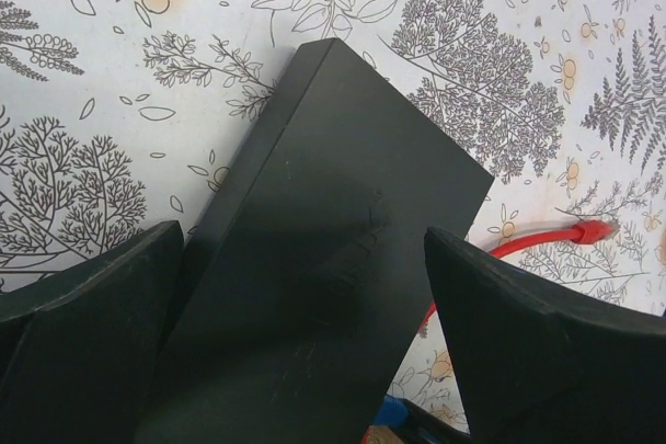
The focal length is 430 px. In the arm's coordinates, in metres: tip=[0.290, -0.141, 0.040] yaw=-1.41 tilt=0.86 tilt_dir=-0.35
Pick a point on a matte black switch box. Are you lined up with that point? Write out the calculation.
Matte black switch box: at (305, 289)
Going straight down, the gripper lands at: (303, 236)
Gap right in the picture ≈ -0.001 m
Gap up in the picture ≈ -0.018 m
Picture right, in the arm's axes = (cos(yaw), sin(yaw)) = (cos(-1.41), sin(-1.41)) = (0.160, -0.987)
Picture up, in the arm's axes = (-sin(yaw), cos(yaw)) = (0.987, 0.160)
Move = gap right · picture right + gap up · picture up = -0.001 · (0.160, -0.987) + (-0.018) · (0.987, 0.160) = (-0.018, -0.002) m
New position = tip + move = (0.290, -0.141) + (-0.018, -0.002) = (0.272, -0.143) m
Length of the move = √((-0.018)² + (-0.002)²) = 0.018 m
Lined up (within 0.02 m)? 0.018 < 0.02, so yes
